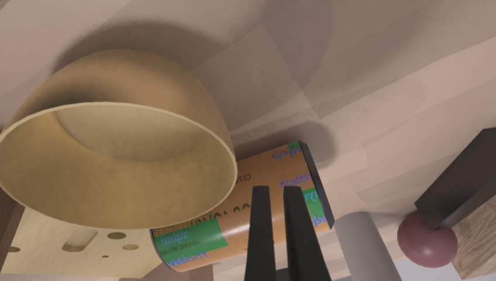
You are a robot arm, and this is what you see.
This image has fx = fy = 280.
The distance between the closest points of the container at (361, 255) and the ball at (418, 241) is 3.8 centimetres.
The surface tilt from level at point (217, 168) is 81 deg.
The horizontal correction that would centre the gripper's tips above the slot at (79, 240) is 22.6 centimetres.
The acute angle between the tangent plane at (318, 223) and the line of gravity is 76 deg.
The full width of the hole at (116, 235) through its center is 1.7 centimetres.
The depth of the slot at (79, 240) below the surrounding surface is 0.5 centimetres.
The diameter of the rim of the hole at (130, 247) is 1.6 centimetres.
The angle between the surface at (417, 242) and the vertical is 13 deg.
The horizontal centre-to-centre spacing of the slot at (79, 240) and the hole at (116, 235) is 3.3 centimetres.
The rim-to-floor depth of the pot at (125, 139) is 4.6 centimetres.
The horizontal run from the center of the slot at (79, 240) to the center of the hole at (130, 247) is 4.9 centimetres.
